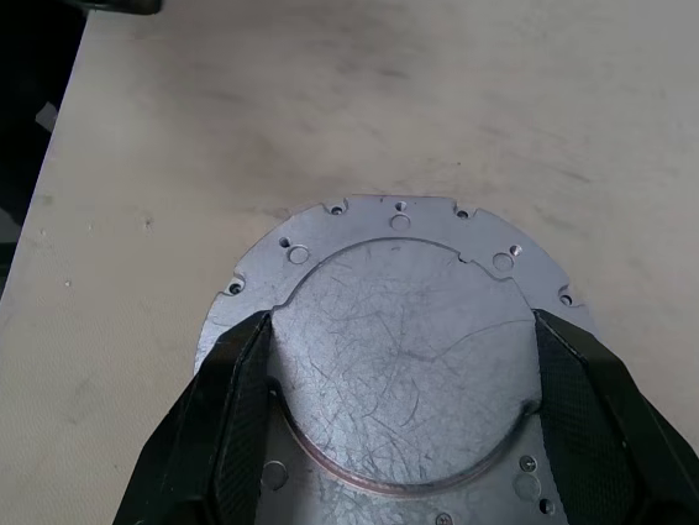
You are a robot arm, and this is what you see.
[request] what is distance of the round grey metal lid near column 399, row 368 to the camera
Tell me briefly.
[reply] 9.7 centimeters from the camera.
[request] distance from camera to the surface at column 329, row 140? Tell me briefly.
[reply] The surface at column 329, row 140 sits about 16.9 centimeters away.
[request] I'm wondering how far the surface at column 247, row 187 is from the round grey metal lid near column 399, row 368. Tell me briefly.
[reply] Straight line: 9.0 centimeters.
